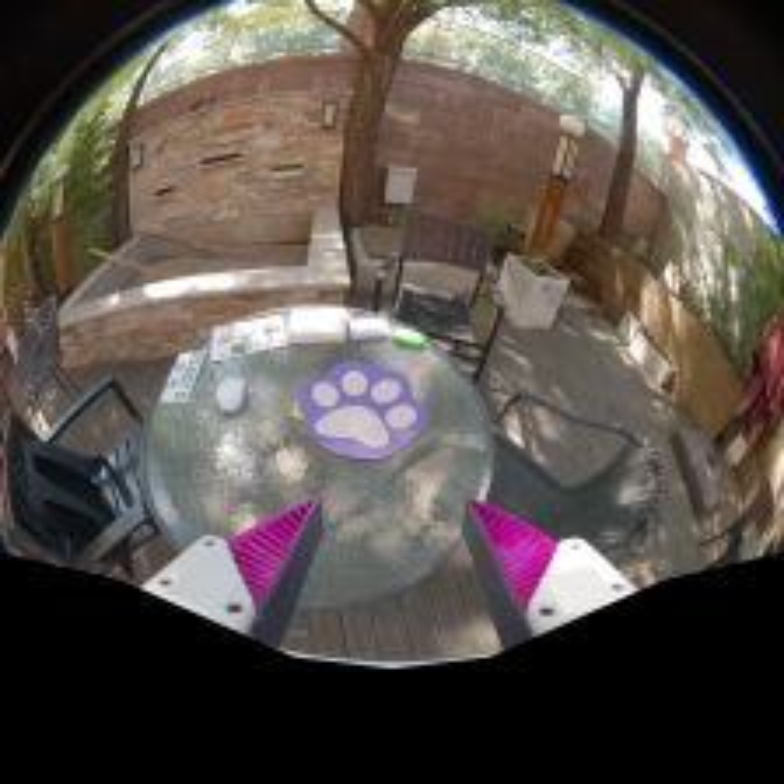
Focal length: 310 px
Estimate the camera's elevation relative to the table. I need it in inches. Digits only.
19.3
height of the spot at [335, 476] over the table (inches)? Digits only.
0.0
